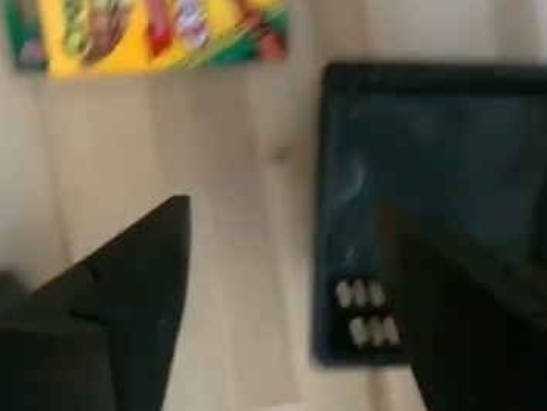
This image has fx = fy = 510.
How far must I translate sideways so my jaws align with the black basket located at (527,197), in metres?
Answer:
0.122 m right
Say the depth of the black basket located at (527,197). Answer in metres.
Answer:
0.235 m
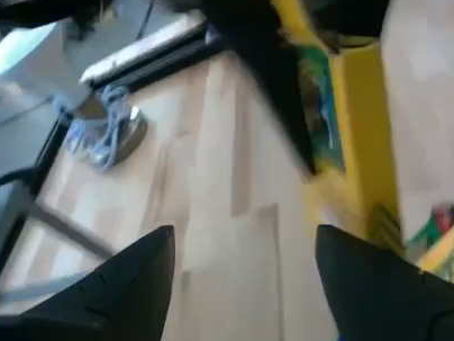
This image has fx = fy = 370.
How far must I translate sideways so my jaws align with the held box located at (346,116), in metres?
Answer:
0.020 m right
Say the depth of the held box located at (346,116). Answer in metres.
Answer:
0.082 m
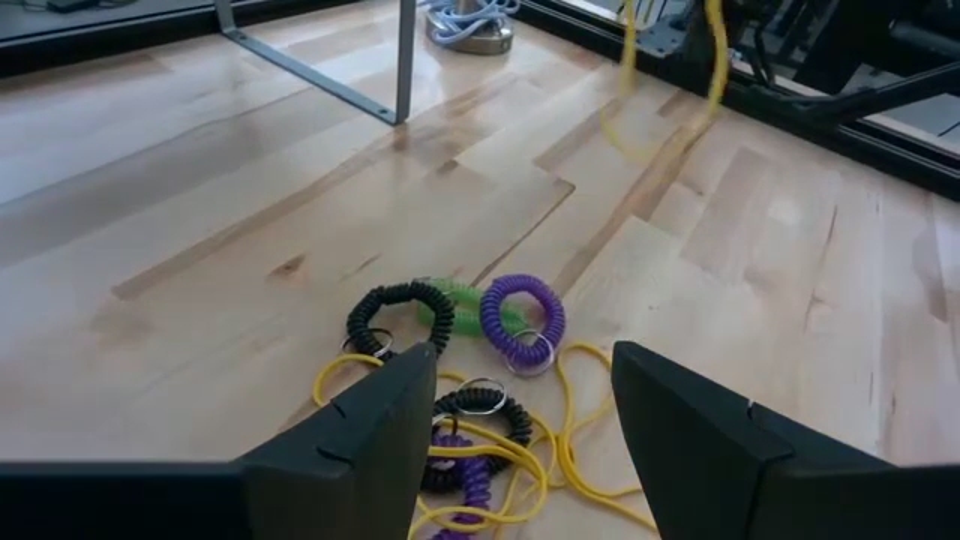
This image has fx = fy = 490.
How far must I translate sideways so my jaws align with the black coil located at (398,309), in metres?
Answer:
0.056 m left
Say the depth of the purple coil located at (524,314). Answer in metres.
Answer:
0.263 m
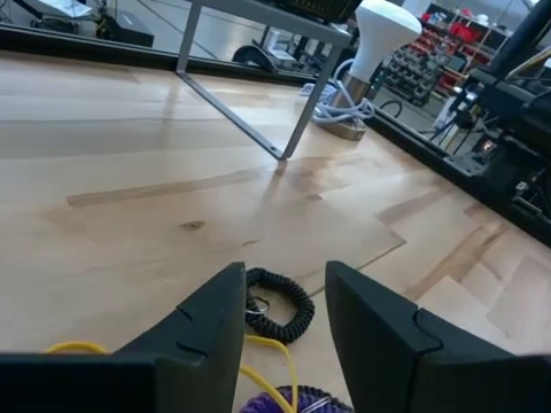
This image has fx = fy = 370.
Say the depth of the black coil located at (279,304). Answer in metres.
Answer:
0.224 m
